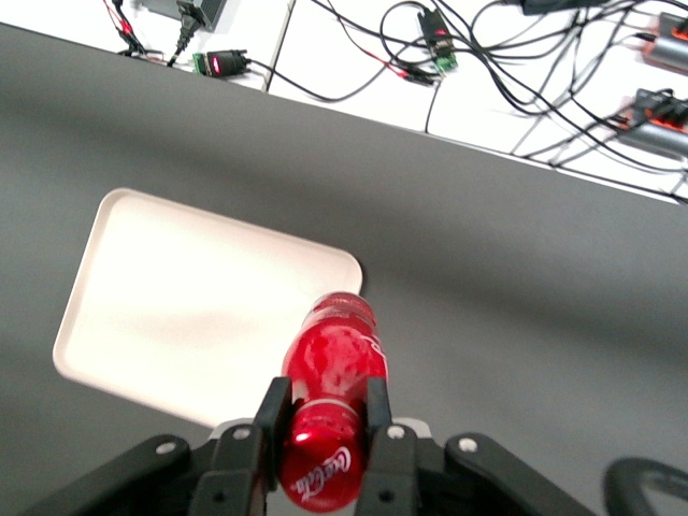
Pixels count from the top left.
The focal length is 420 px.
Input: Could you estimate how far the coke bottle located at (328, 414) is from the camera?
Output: Approx. 4.9 in
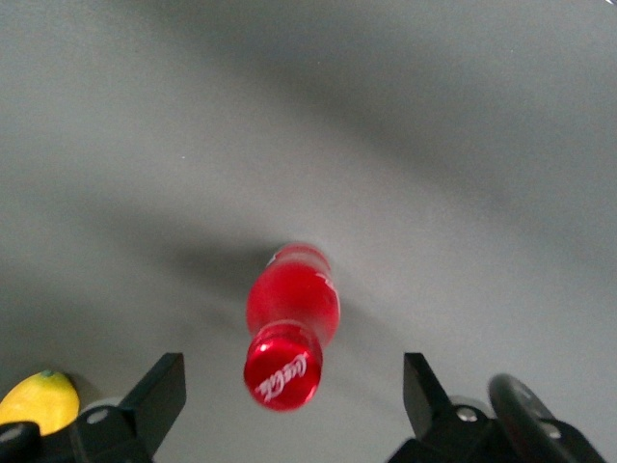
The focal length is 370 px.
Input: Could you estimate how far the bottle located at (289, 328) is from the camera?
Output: Approx. 5.1 in
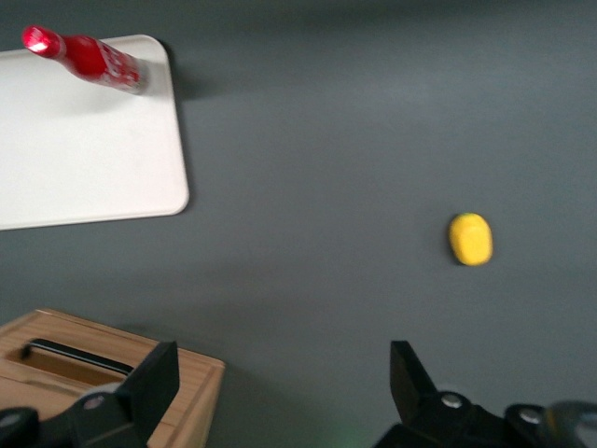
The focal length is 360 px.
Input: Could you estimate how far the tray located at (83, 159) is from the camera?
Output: Approx. 22.2 in
